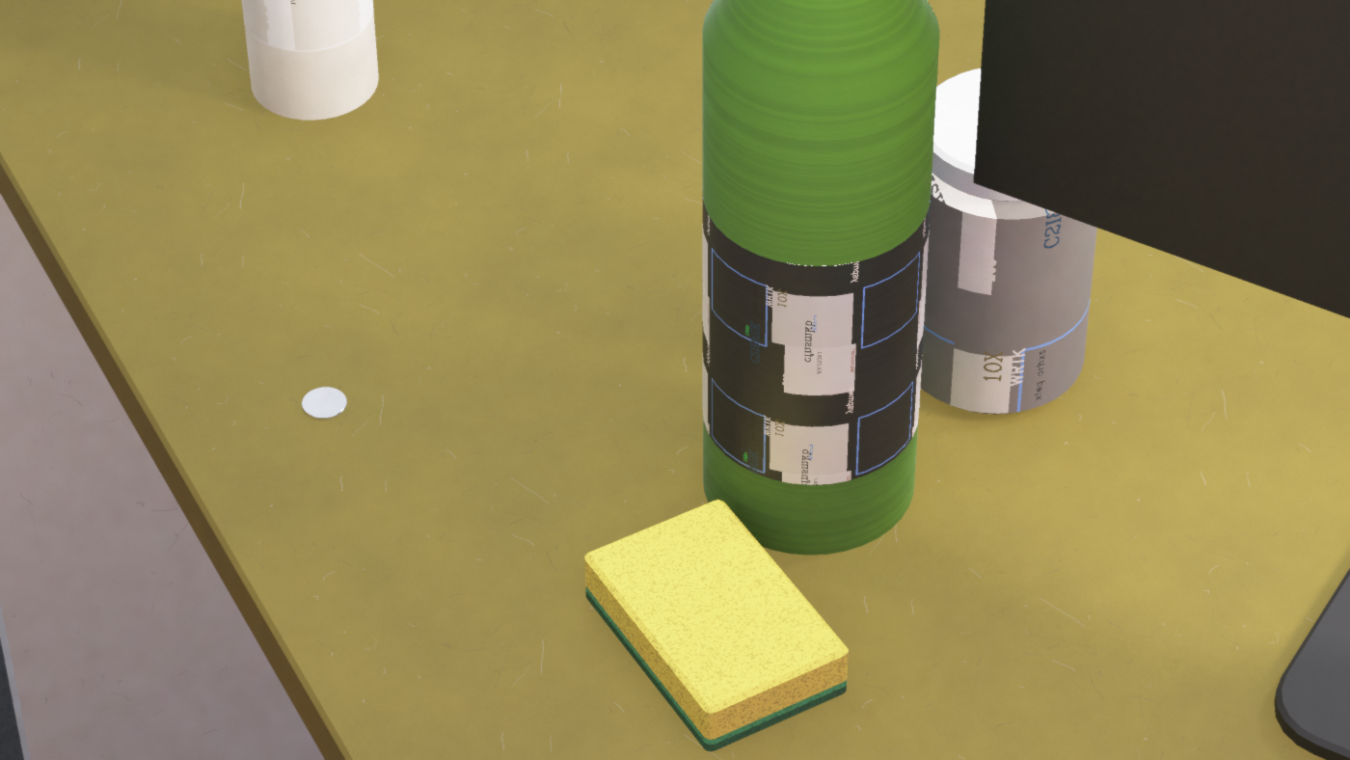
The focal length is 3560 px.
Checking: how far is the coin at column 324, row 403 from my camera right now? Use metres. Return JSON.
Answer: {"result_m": 1.51}
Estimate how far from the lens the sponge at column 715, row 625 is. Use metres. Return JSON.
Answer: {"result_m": 1.38}
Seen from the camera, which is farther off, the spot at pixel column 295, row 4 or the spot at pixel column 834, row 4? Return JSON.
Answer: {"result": "spot at pixel column 295, row 4"}
